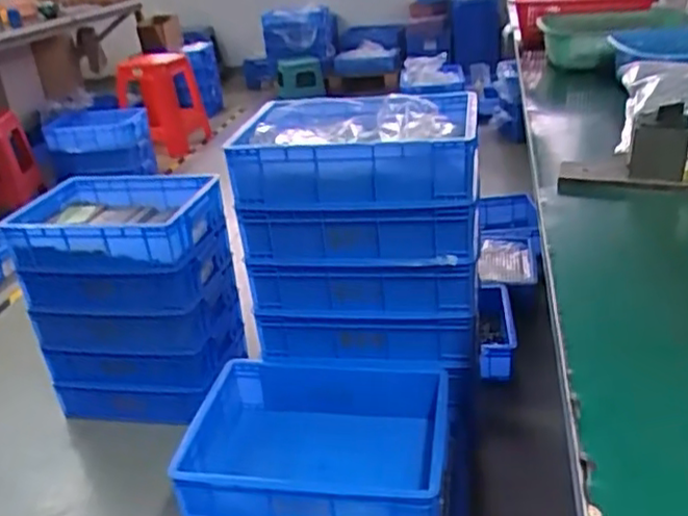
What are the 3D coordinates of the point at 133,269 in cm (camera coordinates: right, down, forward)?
(-43.9, 2.5, 143.7)

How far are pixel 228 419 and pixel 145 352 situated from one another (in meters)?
0.38

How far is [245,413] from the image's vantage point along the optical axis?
4.213 feet

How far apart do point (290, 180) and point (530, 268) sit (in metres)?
0.94

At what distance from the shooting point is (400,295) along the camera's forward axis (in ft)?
3.84

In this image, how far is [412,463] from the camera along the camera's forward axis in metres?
1.24

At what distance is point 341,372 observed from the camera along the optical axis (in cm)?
125.3

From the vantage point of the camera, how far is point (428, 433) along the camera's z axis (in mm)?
1219

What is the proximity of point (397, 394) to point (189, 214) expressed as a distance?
2.026 ft

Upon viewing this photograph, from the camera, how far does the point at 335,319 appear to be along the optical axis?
122.0 cm

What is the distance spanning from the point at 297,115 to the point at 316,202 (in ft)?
0.99

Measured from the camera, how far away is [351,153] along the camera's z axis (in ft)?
3.47

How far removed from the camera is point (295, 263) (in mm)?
1187

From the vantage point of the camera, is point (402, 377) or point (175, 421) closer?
point (402, 377)

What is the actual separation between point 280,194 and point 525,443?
73.4 cm

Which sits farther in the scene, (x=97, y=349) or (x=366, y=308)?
(x=97, y=349)

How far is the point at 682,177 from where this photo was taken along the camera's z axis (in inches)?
27.48

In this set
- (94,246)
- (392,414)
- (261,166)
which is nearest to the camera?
(261,166)

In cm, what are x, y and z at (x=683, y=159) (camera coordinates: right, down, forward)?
(34.1, -9.9, 69.1)

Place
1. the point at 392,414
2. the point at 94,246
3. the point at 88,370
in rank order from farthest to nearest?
1. the point at 88,370
2. the point at 94,246
3. the point at 392,414

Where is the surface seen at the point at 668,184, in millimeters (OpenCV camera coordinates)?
(332, -75, 703)

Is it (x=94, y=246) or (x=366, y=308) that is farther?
(x=94, y=246)

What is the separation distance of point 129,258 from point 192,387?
0.33m
